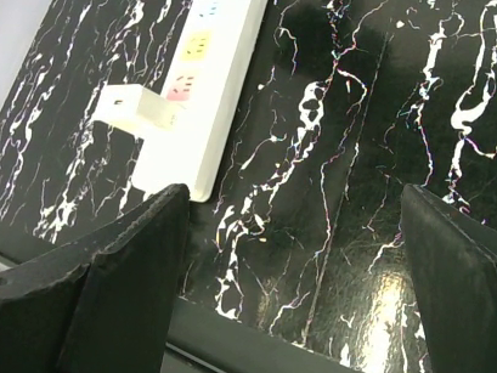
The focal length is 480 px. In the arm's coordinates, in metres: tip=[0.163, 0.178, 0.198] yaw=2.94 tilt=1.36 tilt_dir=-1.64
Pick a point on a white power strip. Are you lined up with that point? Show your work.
White power strip: pixel (185, 124)
Going straight down, the gripper lands at: (458, 281)
Gap right in the image ≈ -0.210 m
Gap up in the image ≈ 0.150 m
Image right, in the arm's axes = (cos(yaw), sin(yaw)) = (cos(2.94), sin(2.94)) = (-0.980, 0.200)
Image up, in the arm's axes = (-sin(yaw), cos(yaw)) = (-0.200, -0.980)
Move = gap right × image right + gap up × image up = -0.210 × (-0.980, 0.200) + 0.150 × (-0.200, -0.980) = (0.176, -0.189) m
Target = tip + move = (0.163, 0.178) + (0.176, -0.189) = (0.339, -0.011) m
Length of the move = √(0.176² + (-0.189)²) = 0.258 m
Lined up (within 0.02 m)? 0.258 ≥ 0.02, so no
